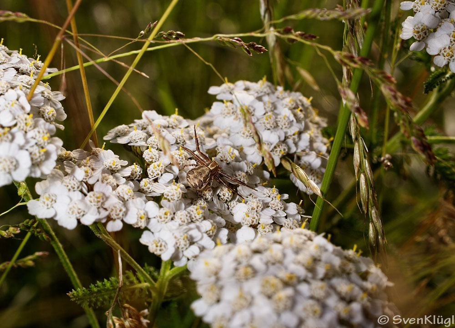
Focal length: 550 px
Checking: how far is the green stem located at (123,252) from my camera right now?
104 millimeters
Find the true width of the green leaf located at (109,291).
5 millimeters
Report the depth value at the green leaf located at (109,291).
103 millimeters
